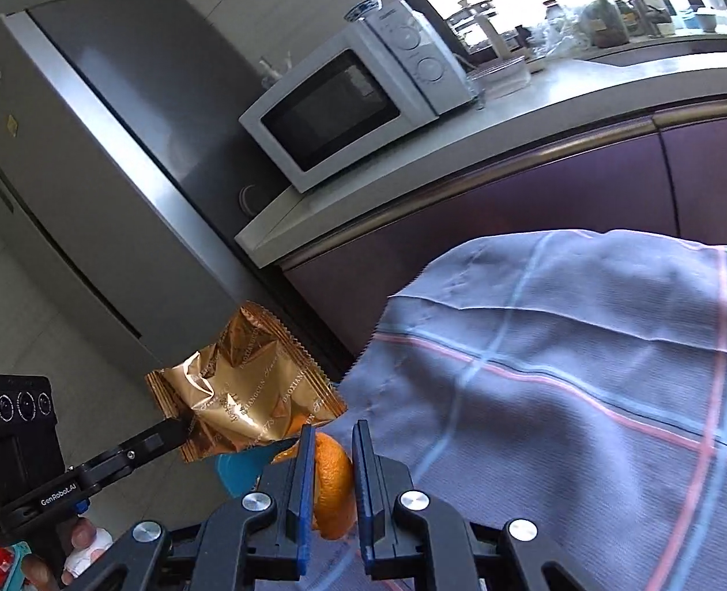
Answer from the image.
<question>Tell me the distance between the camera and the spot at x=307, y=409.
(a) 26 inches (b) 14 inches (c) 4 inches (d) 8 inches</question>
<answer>d</answer>
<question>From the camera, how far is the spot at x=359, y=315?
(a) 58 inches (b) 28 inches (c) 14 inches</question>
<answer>b</answer>
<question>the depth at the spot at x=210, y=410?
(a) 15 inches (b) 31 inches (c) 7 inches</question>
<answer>c</answer>
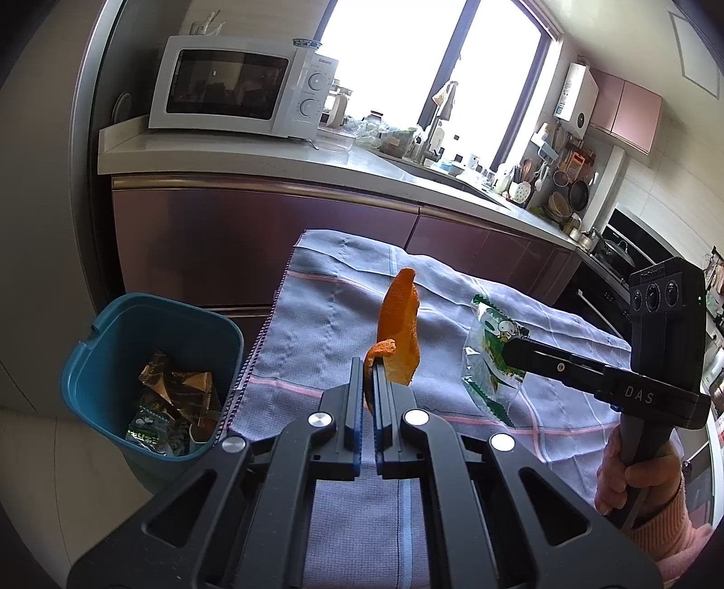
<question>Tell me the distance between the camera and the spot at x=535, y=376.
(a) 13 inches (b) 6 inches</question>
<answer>a</answer>
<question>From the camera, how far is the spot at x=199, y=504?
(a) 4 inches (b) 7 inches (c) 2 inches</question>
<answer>c</answer>
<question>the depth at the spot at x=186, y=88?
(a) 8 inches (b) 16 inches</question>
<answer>b</answer>
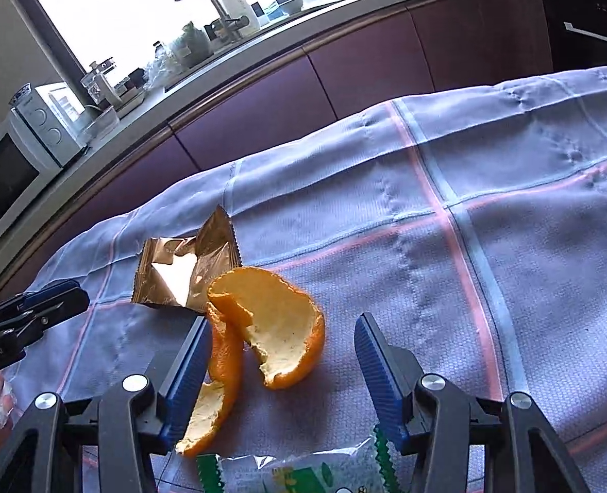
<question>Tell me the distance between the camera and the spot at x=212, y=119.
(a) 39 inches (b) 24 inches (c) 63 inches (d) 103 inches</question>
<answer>b</answer>
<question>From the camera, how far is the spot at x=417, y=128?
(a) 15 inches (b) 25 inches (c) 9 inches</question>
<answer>c</answer>
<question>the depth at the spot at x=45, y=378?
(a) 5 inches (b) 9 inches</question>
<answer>b</answer>
